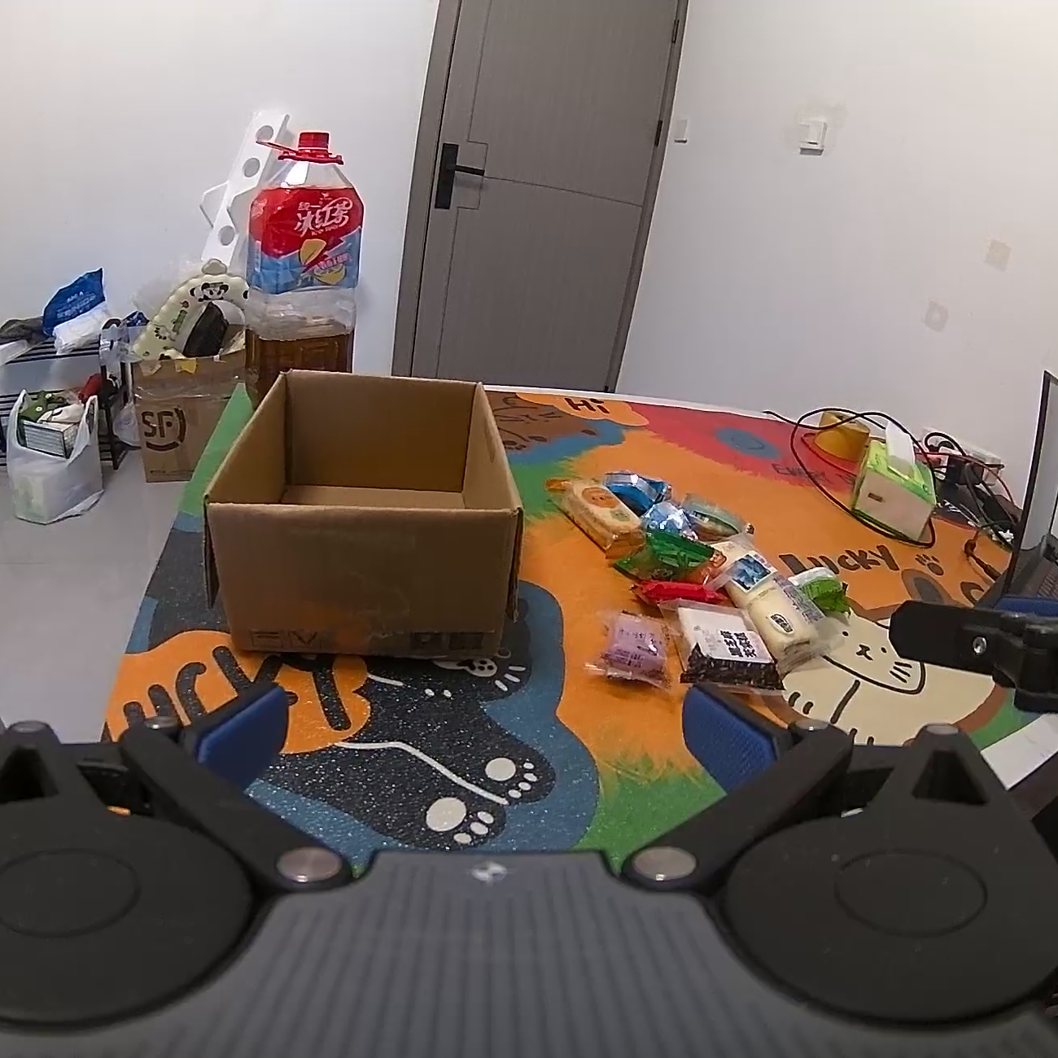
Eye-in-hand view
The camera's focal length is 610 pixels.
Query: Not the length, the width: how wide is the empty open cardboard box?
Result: That'd be about 15.0 cm.
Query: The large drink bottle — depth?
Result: I'd say 50.7 cm.
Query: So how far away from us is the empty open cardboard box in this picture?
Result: It's roughly 27.8 cm from the lens.
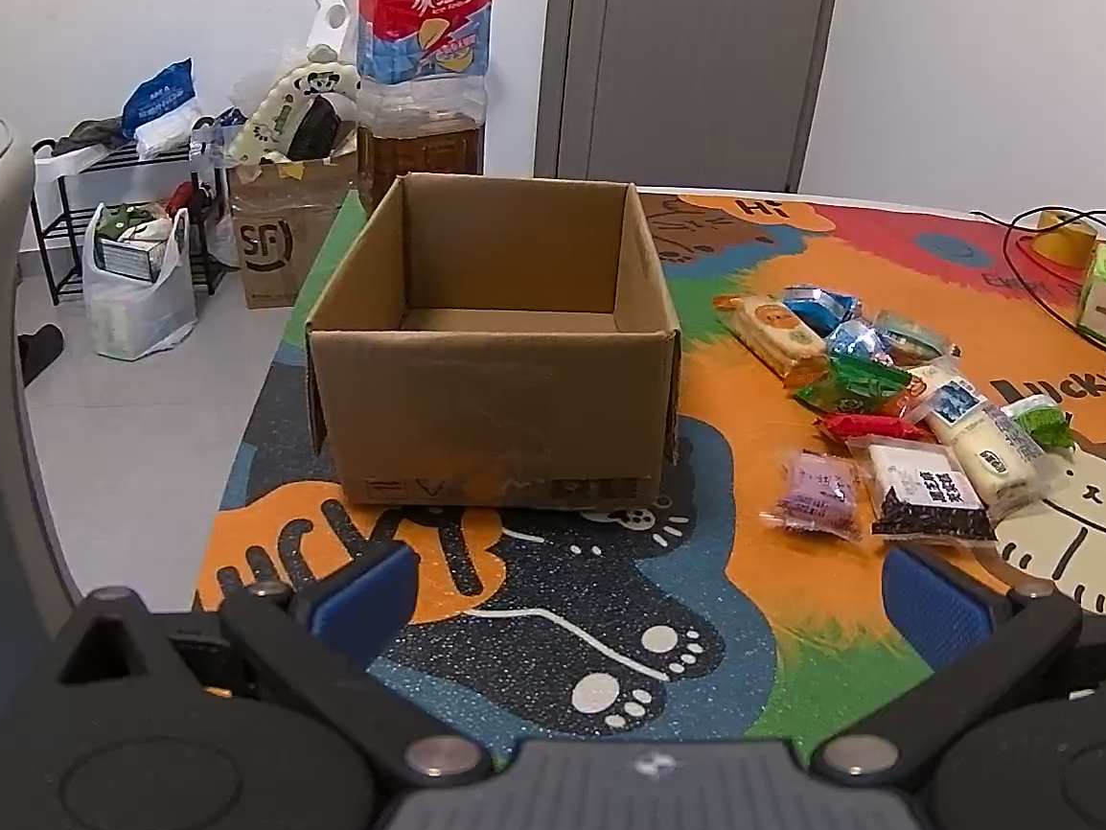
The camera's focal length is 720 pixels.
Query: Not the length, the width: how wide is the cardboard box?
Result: That'd be about 14.9 cm.
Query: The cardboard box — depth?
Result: I'd say 27.3 cm.
